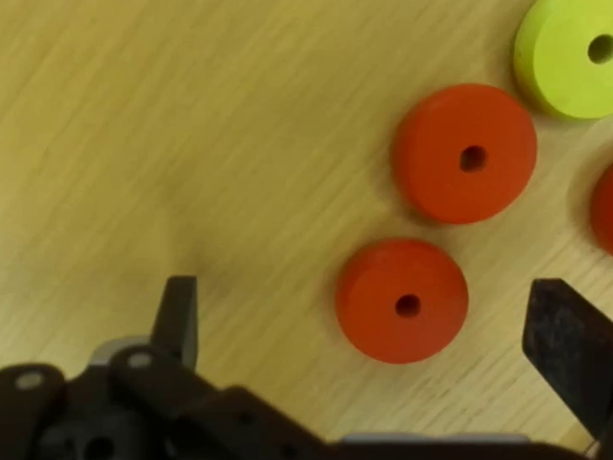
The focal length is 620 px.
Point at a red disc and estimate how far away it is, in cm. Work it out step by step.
Pixel: (463, 150)
Endpoints: (411, 206), (516, 101)
Apparent size = √((516 − 411)² + (206 − 101)²) = 148 px
Real size ≈ 3.7 cm
Depth = focal length × real size ÷ apparent size = 620 × 3.7 ÷ 148 = 15.5 cm
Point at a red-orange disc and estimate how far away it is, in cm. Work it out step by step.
Pixel: (403, 291)
Endpoints: (336, 301), (468, 301)
Apparent size = 468 − 336 = 132 px
Real size ≈ 3.7 cm
Depth = focal length × real size ÷ apparent size = 620 × 3.7 ÷ 132 = 17.4 cm
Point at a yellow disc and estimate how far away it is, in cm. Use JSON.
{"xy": [590, 45], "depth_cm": 16.0}
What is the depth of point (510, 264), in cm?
18.2
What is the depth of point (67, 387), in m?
0.112
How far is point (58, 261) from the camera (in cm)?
16.8
